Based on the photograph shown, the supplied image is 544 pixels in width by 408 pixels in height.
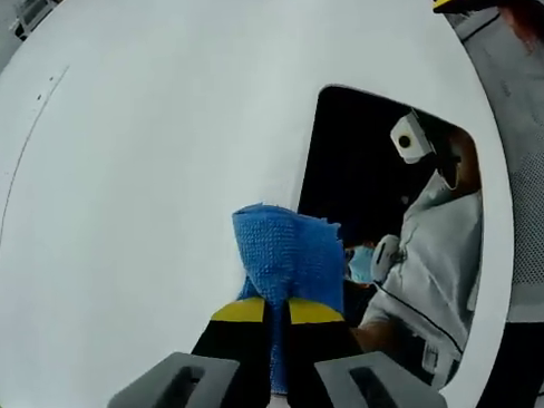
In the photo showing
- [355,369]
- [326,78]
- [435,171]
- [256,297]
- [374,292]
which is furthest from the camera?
[326,78]

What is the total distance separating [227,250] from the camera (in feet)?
0.476

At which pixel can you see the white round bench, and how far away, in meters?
[149, 139], 0.166 meters

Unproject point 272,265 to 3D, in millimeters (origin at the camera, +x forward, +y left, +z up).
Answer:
(113, 0, -30)

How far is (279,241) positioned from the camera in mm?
115

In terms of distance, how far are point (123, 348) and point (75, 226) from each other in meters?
0.107

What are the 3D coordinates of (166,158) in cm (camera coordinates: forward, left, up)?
(16.1, 7.8, 3.3)

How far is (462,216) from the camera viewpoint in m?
0.146

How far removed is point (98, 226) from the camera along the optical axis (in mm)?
149

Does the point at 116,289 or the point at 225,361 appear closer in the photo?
the point at 225,361

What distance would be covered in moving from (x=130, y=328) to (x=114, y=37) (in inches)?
14.00

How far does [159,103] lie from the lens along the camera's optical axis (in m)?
0.175

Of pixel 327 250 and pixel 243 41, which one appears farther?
pixel 243 41

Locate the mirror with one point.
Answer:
(350, 178)

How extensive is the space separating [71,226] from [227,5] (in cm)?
30.4

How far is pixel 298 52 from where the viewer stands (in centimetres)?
18.8

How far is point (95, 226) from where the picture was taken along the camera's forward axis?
14.9cm

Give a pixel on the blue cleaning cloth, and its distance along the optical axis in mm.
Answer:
[284, 256], 116 mm

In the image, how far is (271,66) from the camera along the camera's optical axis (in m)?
0.183

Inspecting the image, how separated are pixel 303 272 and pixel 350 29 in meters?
0.256
